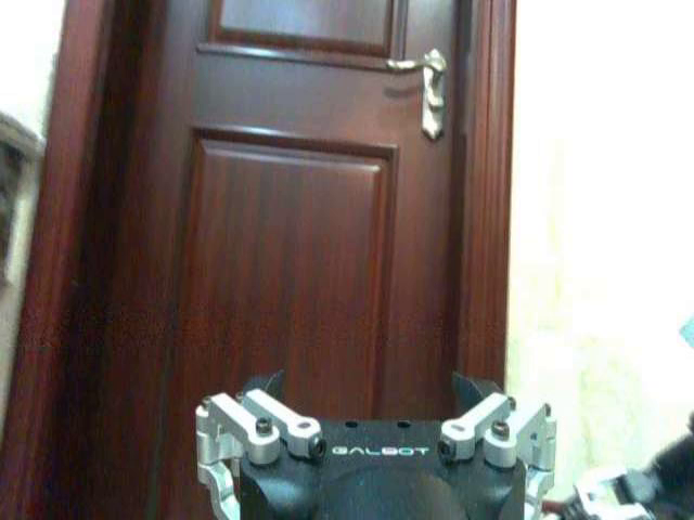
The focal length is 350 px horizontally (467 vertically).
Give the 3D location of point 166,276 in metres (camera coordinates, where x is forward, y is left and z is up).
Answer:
(0.723, 0.388, -0.017)

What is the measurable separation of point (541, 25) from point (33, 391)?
1.03 m

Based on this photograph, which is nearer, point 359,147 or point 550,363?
point 550,363

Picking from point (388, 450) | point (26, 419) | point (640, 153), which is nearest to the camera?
point (388, 450)

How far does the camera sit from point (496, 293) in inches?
23.86

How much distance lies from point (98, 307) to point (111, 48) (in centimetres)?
37.7

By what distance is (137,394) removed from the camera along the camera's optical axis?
27.69 inches

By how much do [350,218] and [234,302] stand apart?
0.27 metres

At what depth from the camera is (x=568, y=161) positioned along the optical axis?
64.6cm

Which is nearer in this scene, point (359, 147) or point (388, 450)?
point (388, 450)

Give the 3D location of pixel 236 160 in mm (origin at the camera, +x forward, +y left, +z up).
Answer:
(747, 250, 167)

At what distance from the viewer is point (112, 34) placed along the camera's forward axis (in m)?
0.68

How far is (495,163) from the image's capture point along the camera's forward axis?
24.79 inches

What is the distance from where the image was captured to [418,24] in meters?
0.78

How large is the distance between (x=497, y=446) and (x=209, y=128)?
30.20 inches

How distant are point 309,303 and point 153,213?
0.36 metres

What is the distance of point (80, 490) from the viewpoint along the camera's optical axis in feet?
2.20

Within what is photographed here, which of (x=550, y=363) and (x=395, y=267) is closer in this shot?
(x=550, y=363)

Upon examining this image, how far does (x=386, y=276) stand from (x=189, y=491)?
50.8 centimetres

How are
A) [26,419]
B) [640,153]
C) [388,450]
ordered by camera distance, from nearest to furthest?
[388,450] → [26,419] → [640,153]

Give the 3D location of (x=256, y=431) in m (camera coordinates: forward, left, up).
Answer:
(0.146, 0.041, -0.051)

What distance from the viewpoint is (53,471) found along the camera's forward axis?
24.14 inches

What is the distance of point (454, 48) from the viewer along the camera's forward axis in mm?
761
